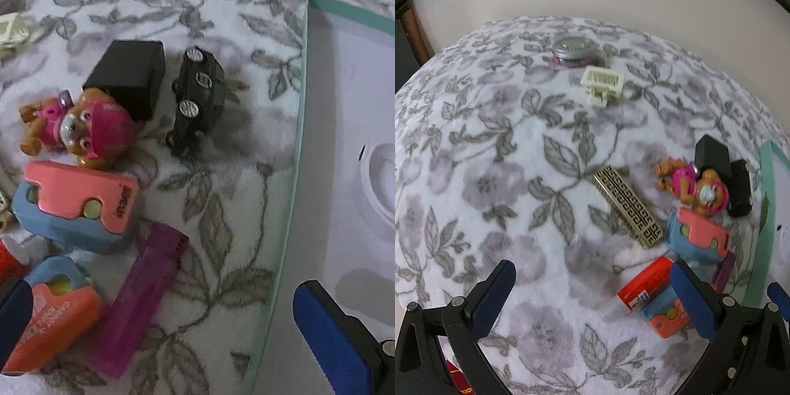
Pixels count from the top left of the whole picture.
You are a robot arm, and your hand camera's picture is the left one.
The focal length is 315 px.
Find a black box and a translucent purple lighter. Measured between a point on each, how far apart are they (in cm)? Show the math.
Black box: pixel (129, 79), depth ≈ 17.5 cm
Translucent purple lighter: pixel (140, 304), depth ≈ 14.0 cm
Gap in the image plane ≈ 11.8 cm
Depth gap = 17.5 - 14.0 = 3.5 cm
Distance = √(gap in the image plane² + depth gap²) = √(11.8² + 3.5²) = 12.3 cm
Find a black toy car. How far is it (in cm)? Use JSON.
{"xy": [196, 99], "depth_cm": 16.2}
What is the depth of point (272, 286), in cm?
14.4
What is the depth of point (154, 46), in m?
0.192
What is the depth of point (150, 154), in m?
0.185
